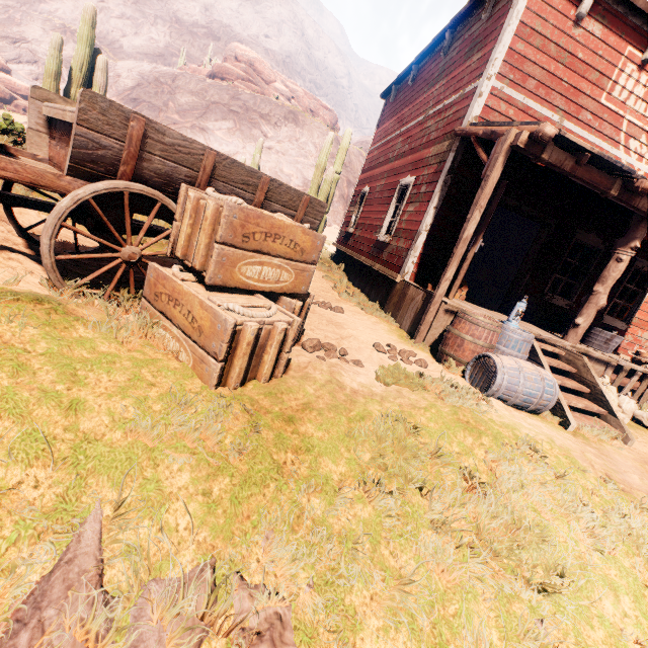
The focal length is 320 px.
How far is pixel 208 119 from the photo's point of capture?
33156 mm

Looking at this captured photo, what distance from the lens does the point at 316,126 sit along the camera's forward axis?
35.8m

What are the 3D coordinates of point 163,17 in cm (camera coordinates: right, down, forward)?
(-3012, -5749, 6081)

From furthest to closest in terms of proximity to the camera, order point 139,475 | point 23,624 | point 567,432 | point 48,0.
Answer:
point 48,0 > point 567,432 > point 139,475 > point 23,624

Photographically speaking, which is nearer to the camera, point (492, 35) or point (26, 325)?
point (26, 325)

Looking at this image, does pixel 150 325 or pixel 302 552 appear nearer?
pixel 302 552

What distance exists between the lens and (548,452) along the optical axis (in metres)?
3.24

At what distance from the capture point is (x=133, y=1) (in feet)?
200

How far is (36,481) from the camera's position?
127cm

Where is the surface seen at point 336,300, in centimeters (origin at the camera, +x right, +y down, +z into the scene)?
(27, -51, 700)

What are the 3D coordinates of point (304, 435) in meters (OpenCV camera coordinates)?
(-0.13, 0.73, 2.11)

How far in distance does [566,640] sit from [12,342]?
3214 millimetres

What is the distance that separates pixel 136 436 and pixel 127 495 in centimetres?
25

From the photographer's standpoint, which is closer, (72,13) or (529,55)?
(529,55)

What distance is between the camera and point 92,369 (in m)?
1.71

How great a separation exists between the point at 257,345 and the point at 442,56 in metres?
10.2

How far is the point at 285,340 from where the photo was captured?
97.8 inches

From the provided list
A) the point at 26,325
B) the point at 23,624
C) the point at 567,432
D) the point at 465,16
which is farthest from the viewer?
the point at 465,16

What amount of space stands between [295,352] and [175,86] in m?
44.4

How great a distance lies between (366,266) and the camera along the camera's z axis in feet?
33.2

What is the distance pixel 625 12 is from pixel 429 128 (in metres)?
3.77

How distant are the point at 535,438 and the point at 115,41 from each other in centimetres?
8498

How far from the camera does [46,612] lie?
1.08 metres
